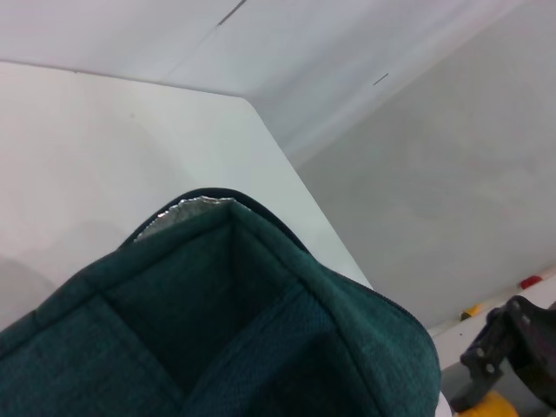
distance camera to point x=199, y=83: 69.8 centimetres
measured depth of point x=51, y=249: 37.6 centimetres
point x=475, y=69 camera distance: 151.8 centimetres
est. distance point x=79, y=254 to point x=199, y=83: 36.6 centimetres
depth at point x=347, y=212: 172.7 centimetres
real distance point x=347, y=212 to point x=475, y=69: 56.6 centimetres
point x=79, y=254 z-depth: 39.4 centimetres
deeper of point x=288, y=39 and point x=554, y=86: Point x=554, y=86
